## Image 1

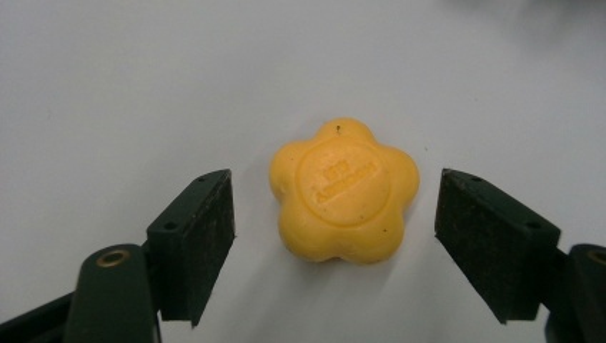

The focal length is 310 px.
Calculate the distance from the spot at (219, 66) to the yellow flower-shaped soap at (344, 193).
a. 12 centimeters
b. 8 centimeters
a.
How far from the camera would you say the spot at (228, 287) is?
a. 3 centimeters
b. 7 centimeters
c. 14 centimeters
c.
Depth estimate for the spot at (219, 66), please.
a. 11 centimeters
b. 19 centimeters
b.
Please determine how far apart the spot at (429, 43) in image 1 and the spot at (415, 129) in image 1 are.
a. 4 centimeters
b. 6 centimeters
b.
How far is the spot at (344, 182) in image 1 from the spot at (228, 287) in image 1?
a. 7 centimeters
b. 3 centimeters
a.
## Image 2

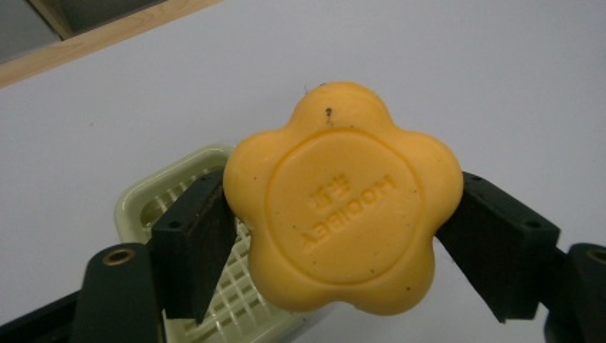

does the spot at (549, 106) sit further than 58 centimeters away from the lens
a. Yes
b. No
b.
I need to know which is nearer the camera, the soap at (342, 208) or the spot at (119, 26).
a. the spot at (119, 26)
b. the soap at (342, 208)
b.
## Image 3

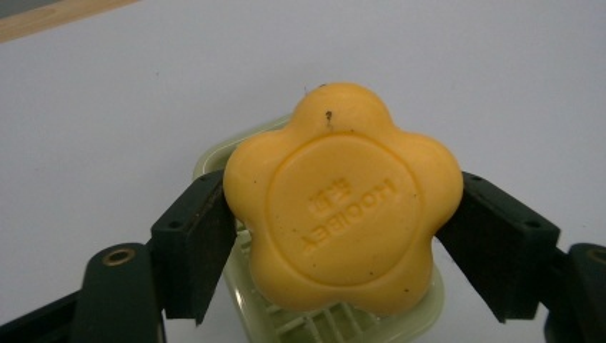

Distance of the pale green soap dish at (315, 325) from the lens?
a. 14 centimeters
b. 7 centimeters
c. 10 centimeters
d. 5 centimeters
a.
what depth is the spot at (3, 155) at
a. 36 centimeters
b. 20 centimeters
b.
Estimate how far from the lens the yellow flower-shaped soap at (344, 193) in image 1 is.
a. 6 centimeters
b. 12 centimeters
b.
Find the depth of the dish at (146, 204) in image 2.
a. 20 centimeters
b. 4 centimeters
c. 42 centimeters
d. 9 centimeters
a.
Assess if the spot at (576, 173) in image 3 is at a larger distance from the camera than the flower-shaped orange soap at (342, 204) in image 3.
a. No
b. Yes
b.
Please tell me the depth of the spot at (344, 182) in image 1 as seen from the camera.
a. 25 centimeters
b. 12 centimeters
b.
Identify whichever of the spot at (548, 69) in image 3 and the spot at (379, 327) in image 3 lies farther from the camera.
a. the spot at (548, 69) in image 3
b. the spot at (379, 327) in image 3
a.
